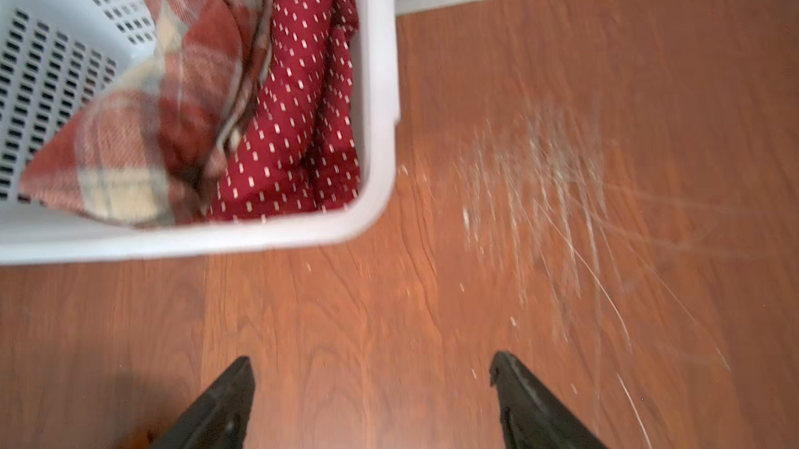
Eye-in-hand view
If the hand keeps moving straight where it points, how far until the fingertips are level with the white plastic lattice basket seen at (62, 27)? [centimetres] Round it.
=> approx. 27 cm
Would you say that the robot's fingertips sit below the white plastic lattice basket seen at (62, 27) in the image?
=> yes
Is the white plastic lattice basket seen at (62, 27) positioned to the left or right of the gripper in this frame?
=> left
